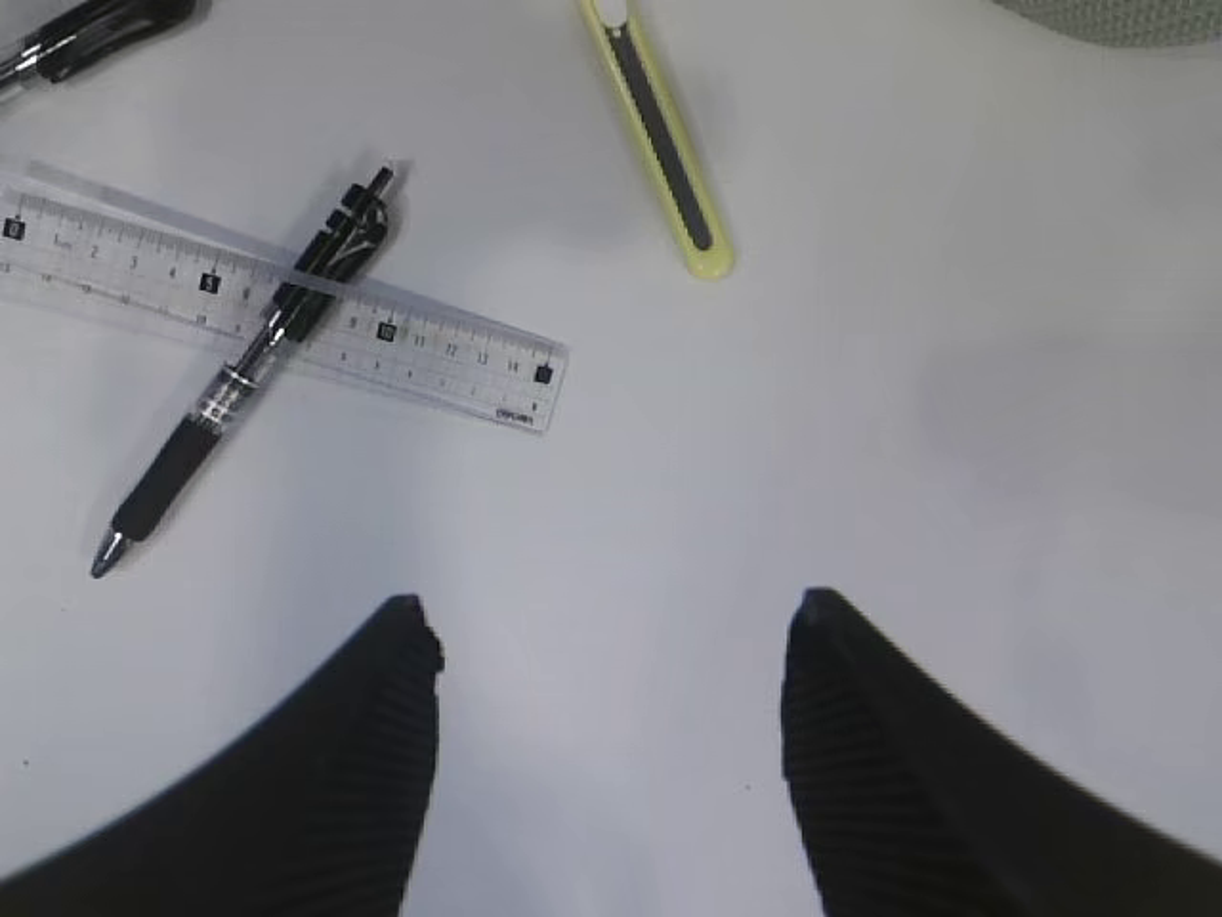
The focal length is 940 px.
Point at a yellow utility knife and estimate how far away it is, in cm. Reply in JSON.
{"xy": [652, 113], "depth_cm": 28.9}
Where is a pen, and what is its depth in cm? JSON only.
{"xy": [346, 247], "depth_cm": 27.8}
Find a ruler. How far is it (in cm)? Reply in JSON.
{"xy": [86, 262], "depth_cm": 26.0}
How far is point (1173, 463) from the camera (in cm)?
33.0
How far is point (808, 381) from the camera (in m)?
0.310
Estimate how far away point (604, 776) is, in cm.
31.2
